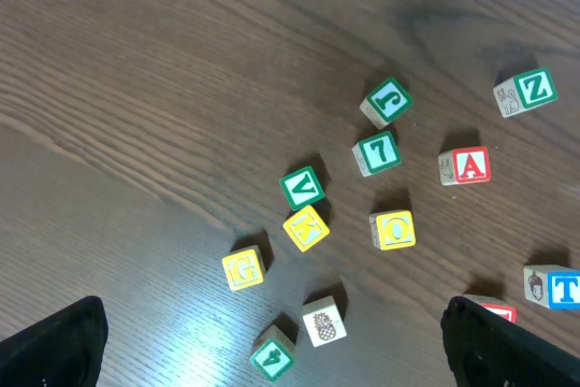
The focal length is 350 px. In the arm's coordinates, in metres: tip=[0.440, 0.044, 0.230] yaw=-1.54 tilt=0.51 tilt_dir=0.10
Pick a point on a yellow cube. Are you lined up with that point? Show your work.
Yellow cube: at (305, 227)
Spot straight below the gripper: (279, 242)
Offset right in the image ~ 0.022 m
Offset up in the image ~ 0.015 m
Image right, in the arm's axes = (cos(yaw), sin(yaw)) = (cos(-1.54), sin(-1.54)) = (0.031, -1.000)
Image up, in the arm's axes = (-sin(yaw), cos(yaw)) = (1.000, 0.031)
Move = offset right * image right + offset up * image up = 0.022 * (0.031, -1.000) + 0.015 * (1.000, 0.031) = (0.016, -0.022) m
Target = tip + move = (0.440, 0.044) + (0.016, -0.022) = (0.456, 0.022) m
Distance to move = sqrt(0.016**2 + (-0.022)**2) = 0.027 m
Lined up (within 0.02 m)? 0.027 >= 0.02, so no
